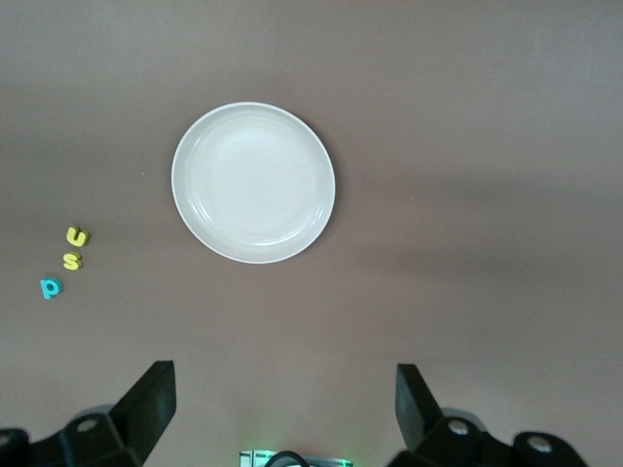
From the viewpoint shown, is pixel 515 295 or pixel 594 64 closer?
pixel 594 64

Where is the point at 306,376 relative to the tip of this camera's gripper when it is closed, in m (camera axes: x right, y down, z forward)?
(-0.001, 0.160, 0.421)

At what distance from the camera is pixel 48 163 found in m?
0.48

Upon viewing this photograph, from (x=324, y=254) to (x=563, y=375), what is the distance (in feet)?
1.33

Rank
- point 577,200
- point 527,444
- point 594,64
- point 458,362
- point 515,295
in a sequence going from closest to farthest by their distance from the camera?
point 527,444 → point 594,64 → point 577,200 → point 515,295 → point 458,362

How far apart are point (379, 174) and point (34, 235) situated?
47.9 cm

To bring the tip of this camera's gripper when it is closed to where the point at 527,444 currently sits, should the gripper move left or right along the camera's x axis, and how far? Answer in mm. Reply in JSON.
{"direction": "right", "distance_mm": 65}

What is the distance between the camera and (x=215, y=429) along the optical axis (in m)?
0.64

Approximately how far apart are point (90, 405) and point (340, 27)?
2.267 ft

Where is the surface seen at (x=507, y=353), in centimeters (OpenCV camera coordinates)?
(28.5, 17.5, 55.0)

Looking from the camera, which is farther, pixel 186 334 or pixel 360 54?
pixel 186 334

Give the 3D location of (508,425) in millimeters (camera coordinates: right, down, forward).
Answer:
(312, 306, 598)

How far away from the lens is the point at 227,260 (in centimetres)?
52.0

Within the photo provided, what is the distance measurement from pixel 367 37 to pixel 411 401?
0.40 meters

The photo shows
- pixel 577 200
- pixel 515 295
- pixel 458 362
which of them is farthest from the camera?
pixel 458 362

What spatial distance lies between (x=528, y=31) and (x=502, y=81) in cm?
5.3

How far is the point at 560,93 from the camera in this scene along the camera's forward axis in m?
0.42

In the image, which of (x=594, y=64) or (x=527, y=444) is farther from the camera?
(x=594, y=64)

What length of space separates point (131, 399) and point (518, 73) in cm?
47.7

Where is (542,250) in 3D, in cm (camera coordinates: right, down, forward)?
(30.1, 2.0, 49.1)

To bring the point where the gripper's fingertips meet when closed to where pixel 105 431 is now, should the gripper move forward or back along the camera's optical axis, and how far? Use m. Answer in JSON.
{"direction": "back", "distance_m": 0.060}

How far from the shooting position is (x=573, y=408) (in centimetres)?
57.7

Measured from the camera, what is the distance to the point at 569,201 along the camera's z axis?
46.8 centimetres

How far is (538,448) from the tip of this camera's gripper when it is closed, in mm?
98

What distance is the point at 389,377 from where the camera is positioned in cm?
57.6

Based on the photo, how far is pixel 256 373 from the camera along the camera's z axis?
0.59 metres

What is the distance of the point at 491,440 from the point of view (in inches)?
4.16
